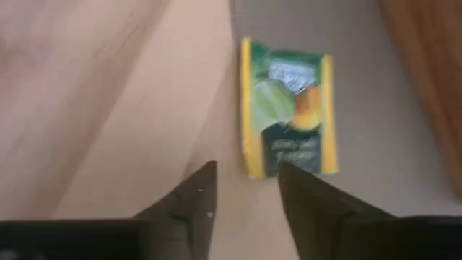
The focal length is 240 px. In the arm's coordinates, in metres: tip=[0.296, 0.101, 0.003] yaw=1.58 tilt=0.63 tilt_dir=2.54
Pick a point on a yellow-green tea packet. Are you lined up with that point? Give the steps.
Yellow-green tea packet: pixel (289, 115)
Where the gripper would land if lowered straight down: (235, 170)
Offset right in the picture ≈ 0.031 m
Offset up in the picture ≈ 0.031 m
Picture right, in the arm's axes = (cos(yaw), sin(yaw)) = (cos(1.58), sin(1.58)) = (-0.009, 1.000)
Picture up, in the arm's axes = (-sin(yaw), cos(yaw)) = (-1.000, -0.009)
Move = offset right × picture right + offset up × picture up = 0.031 × (-0.009, 1.000) + 0.031 × (-1.000, -0.009) = (-0.031, 0.031) m
New position = tip + move = (0.296, 0.101) + (-0.031, 0.031) = (0.265, 0.132) m
Length of the move = √((-0.031)² + 0.031²) = 0.044 m
Lined up (within 0.02 m)? 0.044 ≥ 0.02, so no
